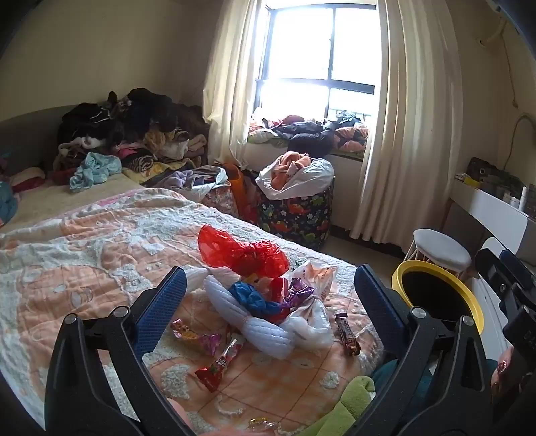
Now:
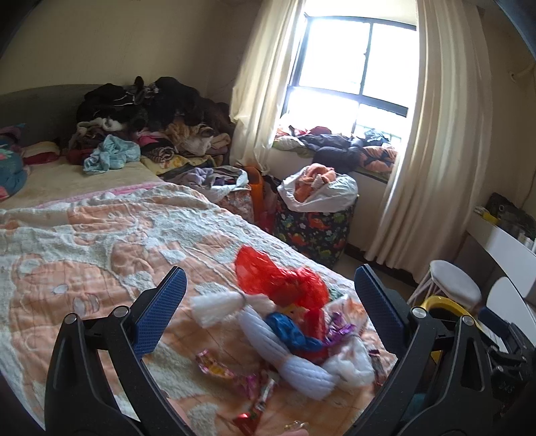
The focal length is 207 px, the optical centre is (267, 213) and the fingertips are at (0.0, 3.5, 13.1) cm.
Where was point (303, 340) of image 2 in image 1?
[263, 304]
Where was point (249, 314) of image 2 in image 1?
[211, 282]
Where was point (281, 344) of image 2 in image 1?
[240, 307]
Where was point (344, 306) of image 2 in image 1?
[305, 272]
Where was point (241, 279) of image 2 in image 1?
[205, 255]
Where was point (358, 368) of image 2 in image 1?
[315, 326]
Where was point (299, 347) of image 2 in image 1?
[259, 310]
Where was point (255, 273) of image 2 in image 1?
[217, 249]
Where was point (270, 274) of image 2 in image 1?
[231, 248]
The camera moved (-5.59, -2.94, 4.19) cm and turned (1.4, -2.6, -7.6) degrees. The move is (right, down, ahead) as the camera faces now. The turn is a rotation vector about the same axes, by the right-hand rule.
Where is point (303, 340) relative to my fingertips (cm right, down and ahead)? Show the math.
Match in image 1: (263, 304)
Lens distortion: too large to triangulate
Estimated depth ~ 22.0 cm
Right of the camera ~ 4.4 cm
Down from the camera ~ 15.7 cm
Offset = (right, down, depth) - fingertips = (4.4, 15.7, 22.0) - (0.0, 3.5, 13.1) = (4.4, 12.2, 8.9) cm
Between the fingers? no
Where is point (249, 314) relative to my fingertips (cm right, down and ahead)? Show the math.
Match in image 1: (211, 282)
Lens distortion: too large to triangulate
Estimated depth ~ 22.3 cm
Right of the camera ~ -2.2 cm
Down from the camera ~ 11.9 cm
Offset = (right, down, depth) - fingertips = (-2.2, 11.9, 22.3) - (0.0, 3.5, 13.1) = (-2.2, 8.4, 9.2) cm
Between the fingers? no
